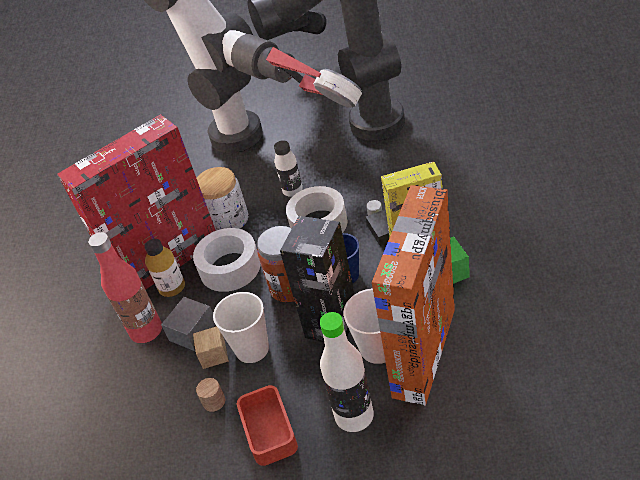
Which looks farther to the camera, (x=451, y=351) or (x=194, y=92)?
(x=194, y=92)

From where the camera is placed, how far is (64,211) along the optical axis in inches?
63.96

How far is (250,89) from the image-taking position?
1.833 m

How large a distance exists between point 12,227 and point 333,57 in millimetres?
842

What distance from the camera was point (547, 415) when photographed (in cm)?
111.3

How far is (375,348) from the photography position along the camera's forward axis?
118.3 cm

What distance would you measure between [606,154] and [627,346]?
0.454m

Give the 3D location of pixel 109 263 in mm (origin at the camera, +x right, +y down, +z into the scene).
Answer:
(-334, 37, 1212)

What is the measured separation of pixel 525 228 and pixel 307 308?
0.441 meters

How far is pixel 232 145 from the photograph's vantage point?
1.650 meters

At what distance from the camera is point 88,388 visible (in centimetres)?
128.4

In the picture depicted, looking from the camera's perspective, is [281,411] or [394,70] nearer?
[281,411]

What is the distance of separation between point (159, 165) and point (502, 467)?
73.0 centimetres

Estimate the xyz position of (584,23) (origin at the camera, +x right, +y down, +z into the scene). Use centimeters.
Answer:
(62.2, -50.9, 179.6)

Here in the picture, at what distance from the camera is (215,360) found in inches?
49.80

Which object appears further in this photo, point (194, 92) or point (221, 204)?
point (194, 92)

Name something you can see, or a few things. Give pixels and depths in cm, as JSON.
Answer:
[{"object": "block", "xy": [379, 227], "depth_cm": 140.2}, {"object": "bottle", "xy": [344, 377], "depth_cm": 104.6}]

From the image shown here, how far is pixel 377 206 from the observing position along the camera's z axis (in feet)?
4.708
